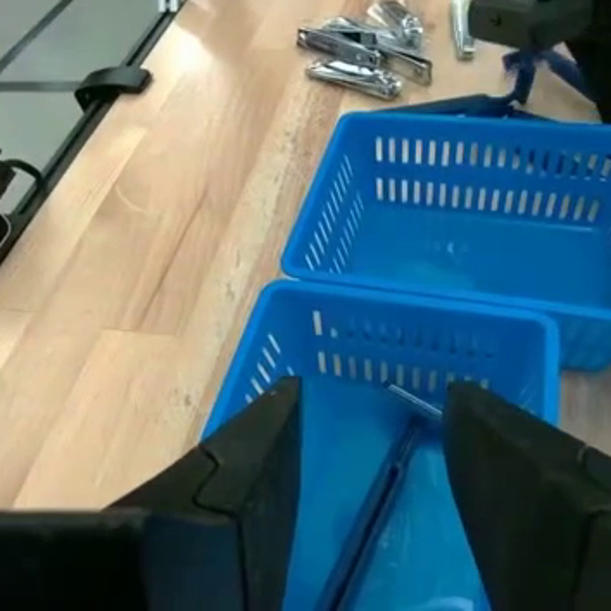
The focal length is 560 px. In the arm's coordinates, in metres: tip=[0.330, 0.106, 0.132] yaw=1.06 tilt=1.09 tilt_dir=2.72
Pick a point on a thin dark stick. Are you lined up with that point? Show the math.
Thin dark stick: at (365, 510)
Where the gripper would land, going straight down: (402, 571)
Gap right in the picture ≈ -0.012 m
Gap up in the picture ≈ 0.022 m
Picture right, in the arm's axes = (cos(yaw), sin(yaw)) = (cos(1.06), sin(1.06)) = (0.489, 0.872)
Picture up, in the arm's axes = (-sin(yaw), cos(yaw)) = (-0.872, 0.489)
Move = gap right * picture right + gap up * picture up = -0.012 * (0.489, 0.872) + 0.022 * (-0.872, 0.489) = (-0.025, 0.000) m
New position = tip + move = (0.330, 0.106) + (-0.025, 0.000) = (0.305, 0.106) m
Length of the move = sqrt((-0.025)^2 + 0.000^2) = 0.025 m
Lined up (within 0.02 m)? 0.025 >= 0.02, so no
